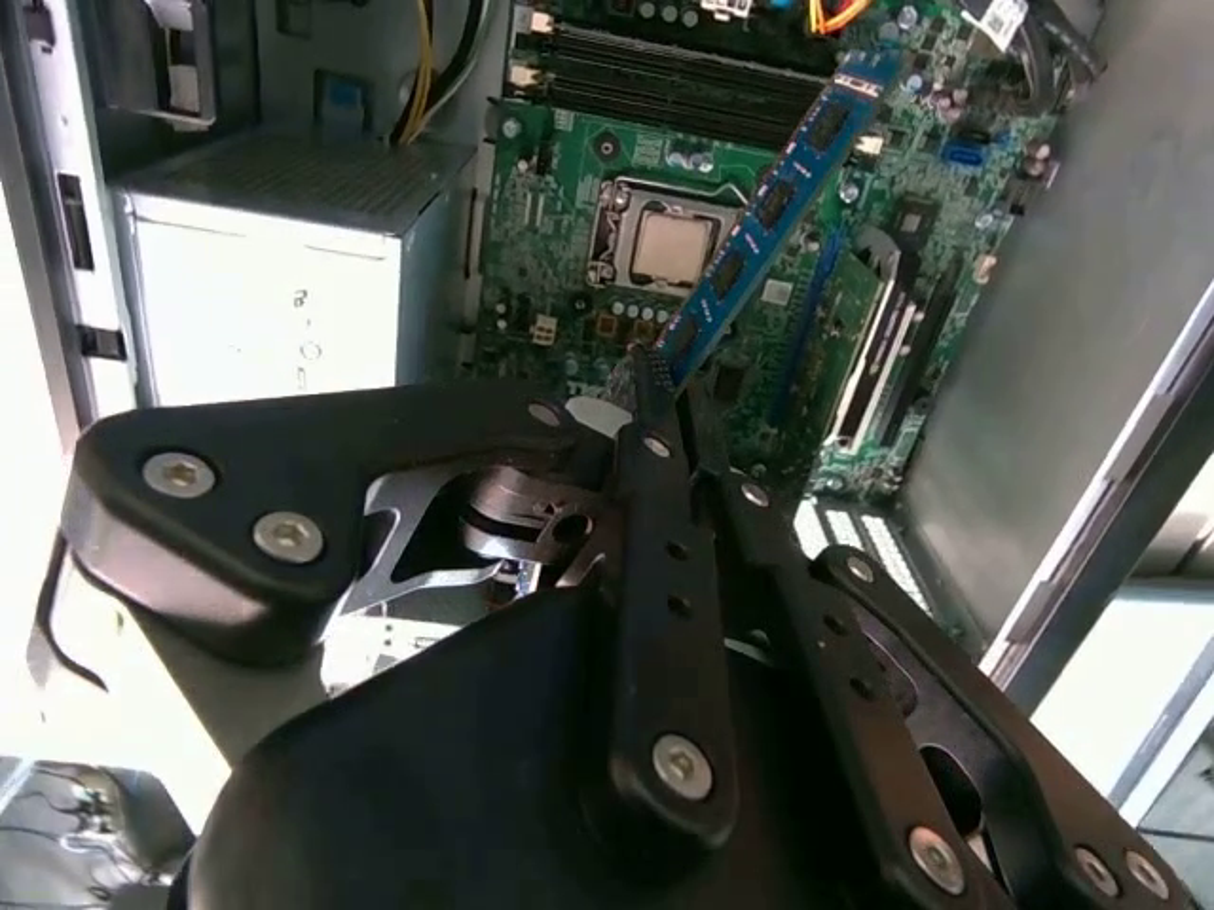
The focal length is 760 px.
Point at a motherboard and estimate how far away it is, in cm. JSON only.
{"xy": [642, 114], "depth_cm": 32.6}
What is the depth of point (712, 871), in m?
0.07
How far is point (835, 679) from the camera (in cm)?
8.5
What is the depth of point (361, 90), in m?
0.33
